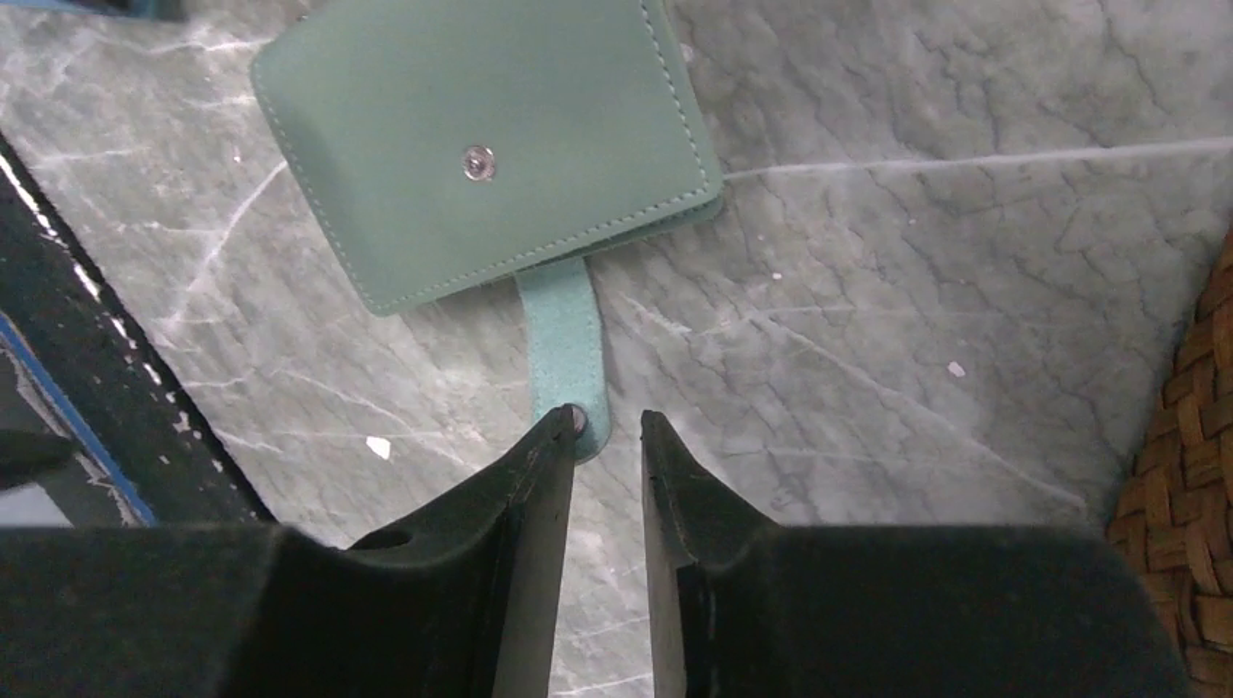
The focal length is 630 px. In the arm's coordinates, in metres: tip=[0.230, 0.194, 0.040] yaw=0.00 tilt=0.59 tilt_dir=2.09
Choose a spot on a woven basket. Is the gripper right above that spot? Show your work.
Woven basket: at (1171, 524)
Spot straight below the gripper: (644, 373)
Offset right in the picture ≈ 0.118 m
Offset up in the picture ≈ -0.008 m
Picture right, in the arm's axes = (cos(yaw), sin(yaw)) = (cos(0.00), sin(0.00)) = (1.000, 0.000)
Picture up, in the arm's axes = (-sin(yaw), cos(yaw)) = (0.000, 1.000)
Move = offset right · picture right + offset up · picture up = 0.118 · (1.000, 0.000) + (-0.008) · (0.000, 1.000) = (0.118, -0.008) m
Goal = tip + move = (0.230, 0.194) + (0.118, -0.008) = (0.348, 0.186) m
Distance to move = √(0.118² + (-0.008)²) = 0.118 m
Lined up (within 0.02 m)? 0.118 ≥ 0.02, so no
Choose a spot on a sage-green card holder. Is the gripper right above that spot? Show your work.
Sage-green card holder: at (486, 122)
Spot straight below the gripper: (644, 373)
Offset right in the picture ≈ -0.032 m
Offset up in the picture ≈ 0.067 m
Picture right, in the arm's axes = (cos(yaw), sin(yaw)) = (cos(0.00), sin(0.00)) = (1.000, 0.000)
Picture up, in the arm's axes = (-sin(yaw), cos(yaw)) = (0.000, 1.000)
Move = offset right · picture right + offset up · picture up = -0.032 · (1.000, 0.000) + 0.067 · (0.000, 1.000) = (-0.032, 0.067) m
Goal = tip + move = (0.230, 0.194) + (-0.032, 0.067) = (0.198, 0.261) m
Distance to move = √((-0.032)² + 0.067²) = 0.074 m
Lined up (within 0.02 m)? 0.074 ≥ 0.02, so no
